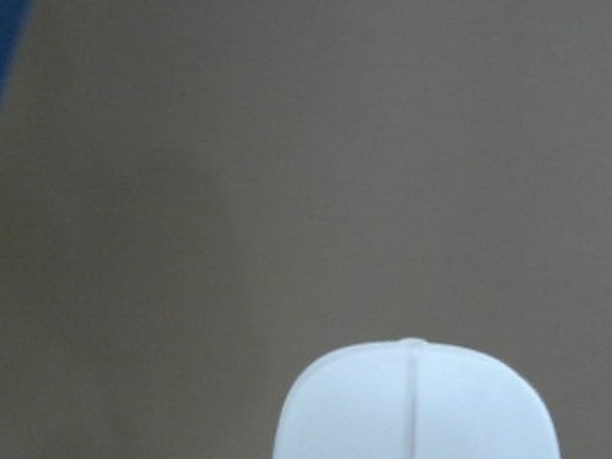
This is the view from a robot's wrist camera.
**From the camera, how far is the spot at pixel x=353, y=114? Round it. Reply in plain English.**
Looks like 9 in.

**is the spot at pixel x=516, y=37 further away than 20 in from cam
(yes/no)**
no

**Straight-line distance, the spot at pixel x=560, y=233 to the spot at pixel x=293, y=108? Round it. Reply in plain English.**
~4 in

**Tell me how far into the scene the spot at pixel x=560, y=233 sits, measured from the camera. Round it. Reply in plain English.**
The depth is 10 in.

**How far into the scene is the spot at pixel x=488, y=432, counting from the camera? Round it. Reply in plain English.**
5 in, roughly.

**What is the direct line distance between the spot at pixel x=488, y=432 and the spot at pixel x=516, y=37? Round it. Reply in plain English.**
About 6 in.

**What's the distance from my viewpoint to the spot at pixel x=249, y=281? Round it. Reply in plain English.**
Roughly 8 in.

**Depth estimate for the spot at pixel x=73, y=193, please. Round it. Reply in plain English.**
Depth: 8 in.

